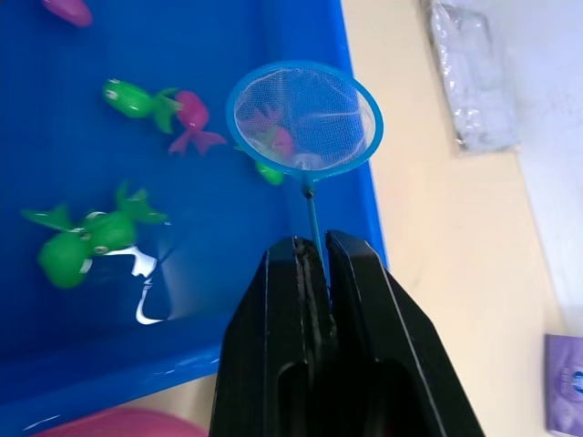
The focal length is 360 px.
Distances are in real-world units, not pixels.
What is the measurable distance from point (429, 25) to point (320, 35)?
262mm

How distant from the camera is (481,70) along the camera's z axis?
0.43m

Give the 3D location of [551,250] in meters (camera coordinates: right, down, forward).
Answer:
(0.354, 0.047, 0.478)

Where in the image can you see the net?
(302, 118)

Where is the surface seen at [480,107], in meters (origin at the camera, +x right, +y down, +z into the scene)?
(0.232, -0.132, 0.431)

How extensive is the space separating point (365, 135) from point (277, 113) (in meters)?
0.04

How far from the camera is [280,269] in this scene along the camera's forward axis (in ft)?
0.24

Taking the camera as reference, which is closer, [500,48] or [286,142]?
[286,142]

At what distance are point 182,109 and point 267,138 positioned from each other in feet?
0.22

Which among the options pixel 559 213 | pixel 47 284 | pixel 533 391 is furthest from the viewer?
pixel 559 213

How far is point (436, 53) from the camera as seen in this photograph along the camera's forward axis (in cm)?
40.5

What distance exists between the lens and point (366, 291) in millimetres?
66

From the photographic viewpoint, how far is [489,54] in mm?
442

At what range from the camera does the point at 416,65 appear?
1.242 ft

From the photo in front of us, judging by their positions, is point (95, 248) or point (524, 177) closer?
point (95, 248)

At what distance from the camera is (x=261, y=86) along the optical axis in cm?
17.2

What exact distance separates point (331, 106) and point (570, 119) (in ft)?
1.63

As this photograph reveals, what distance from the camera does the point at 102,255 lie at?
168mm
